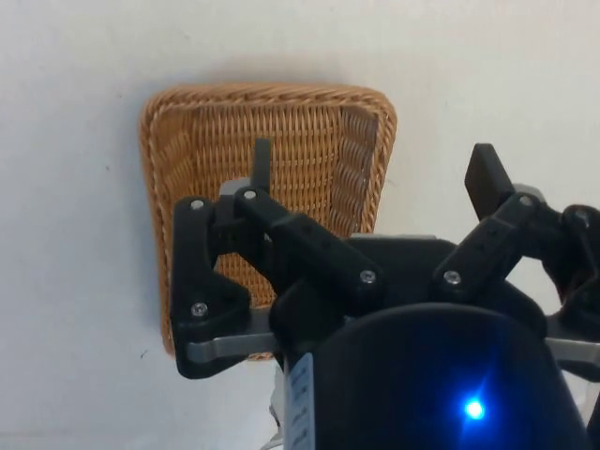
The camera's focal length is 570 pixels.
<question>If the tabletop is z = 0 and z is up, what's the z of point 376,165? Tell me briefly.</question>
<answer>Point 376,165 is 64 mm above the tabletop.</answer>
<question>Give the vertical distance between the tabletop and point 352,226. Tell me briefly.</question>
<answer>Point 352,226 is 49 mm above the tabletop.</answer>
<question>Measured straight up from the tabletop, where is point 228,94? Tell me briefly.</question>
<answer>Point 228,94 is 57 mm above the tabletop.</answer>
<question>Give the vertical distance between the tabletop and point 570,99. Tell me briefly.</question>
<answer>Measured up from the tabletop, point 570,99 is at 0 mm.</answer>
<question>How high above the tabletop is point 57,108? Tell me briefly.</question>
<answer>Point 57,108 is 0 mm above the tabletop.</answer>
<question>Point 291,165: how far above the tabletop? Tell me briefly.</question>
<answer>Point 291,165 is 16 mm above the tabletop.</answer>
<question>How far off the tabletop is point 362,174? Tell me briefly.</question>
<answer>Measured up from the tabletop, point 362,174 is at 49 mm.</answer>
